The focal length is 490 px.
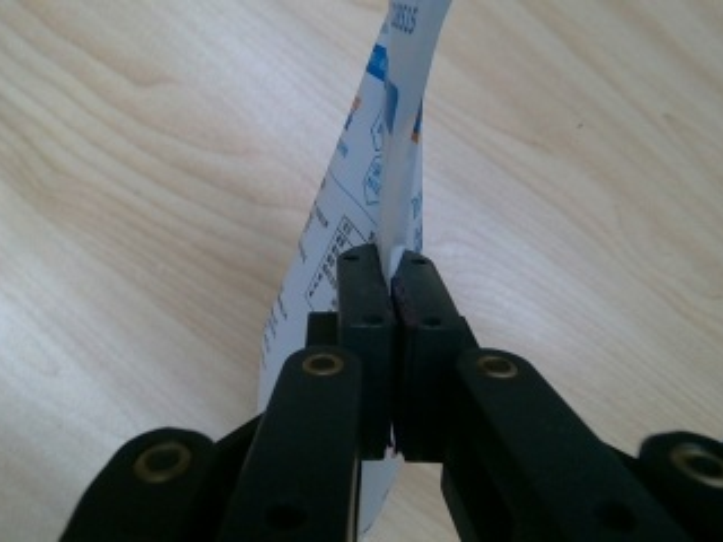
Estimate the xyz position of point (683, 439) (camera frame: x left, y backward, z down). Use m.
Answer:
(-0.040, -0.062, 0.021)

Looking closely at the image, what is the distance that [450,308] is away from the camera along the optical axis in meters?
0.087

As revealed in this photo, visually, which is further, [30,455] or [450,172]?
[450,172]

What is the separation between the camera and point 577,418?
0.063 meters

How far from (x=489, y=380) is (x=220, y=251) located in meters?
0.171

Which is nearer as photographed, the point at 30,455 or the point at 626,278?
the point at 30,455

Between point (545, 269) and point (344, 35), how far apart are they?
0.154 m

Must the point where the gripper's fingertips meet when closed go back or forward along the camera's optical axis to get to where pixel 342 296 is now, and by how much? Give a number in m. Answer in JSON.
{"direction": "back", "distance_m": 0.023}

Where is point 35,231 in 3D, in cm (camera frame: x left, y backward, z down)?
(14.2, -20.6, -1.7)

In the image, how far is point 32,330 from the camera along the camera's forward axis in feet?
0.660

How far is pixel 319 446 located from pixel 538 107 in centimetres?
24.7

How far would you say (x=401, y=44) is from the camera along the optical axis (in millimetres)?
95

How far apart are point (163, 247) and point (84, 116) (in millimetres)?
70

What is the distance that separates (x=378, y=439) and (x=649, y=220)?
0.786 ft

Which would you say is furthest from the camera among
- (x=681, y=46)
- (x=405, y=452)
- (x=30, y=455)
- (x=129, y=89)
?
(x=681, y=46)

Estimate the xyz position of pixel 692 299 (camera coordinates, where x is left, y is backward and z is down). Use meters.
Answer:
(-0.173, -0.263, 0.015)

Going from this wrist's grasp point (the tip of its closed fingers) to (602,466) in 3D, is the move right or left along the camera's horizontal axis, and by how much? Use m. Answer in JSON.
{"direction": "right", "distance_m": 0.023}

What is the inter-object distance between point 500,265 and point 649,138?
0.369ft

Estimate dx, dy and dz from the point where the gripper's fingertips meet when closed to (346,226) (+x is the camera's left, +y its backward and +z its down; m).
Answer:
(0.008, -0.024, -0.019)

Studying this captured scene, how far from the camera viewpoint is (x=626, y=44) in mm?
272

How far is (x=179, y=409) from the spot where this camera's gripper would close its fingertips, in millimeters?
138

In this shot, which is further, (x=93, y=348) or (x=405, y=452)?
(x=93, y=348)

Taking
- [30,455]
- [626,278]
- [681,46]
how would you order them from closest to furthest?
[30,455], [626,278], [681,46]

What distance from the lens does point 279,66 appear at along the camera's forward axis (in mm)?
234

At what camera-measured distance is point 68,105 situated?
0.702 feet

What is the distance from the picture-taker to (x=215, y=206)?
8.72 inches

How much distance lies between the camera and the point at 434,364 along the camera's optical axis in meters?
0.080
